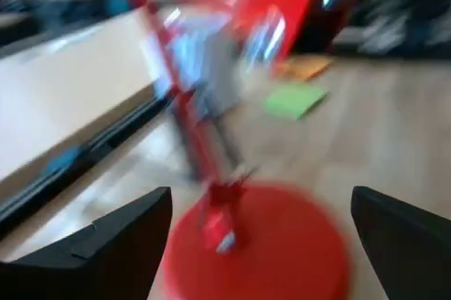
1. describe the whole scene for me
A blurry wrist-camera view with two dark gripper fingers at the bottom corners and a red object with a round, flat base and a slim upright part between them. Behind it are a green square and an orange piece lying flat, plus some shiny and red things near the top. A pale slab-like object with a dark edge runs along the left.
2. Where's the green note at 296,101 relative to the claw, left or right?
Right
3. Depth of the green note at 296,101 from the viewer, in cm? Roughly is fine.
About 45 cm
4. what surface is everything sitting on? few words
A light, wood-look surface
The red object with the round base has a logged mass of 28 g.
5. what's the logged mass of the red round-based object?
Its logged mass is 28 g.
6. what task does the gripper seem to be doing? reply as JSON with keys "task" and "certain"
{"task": "approaching or reaching for a red object with a round base", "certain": false}
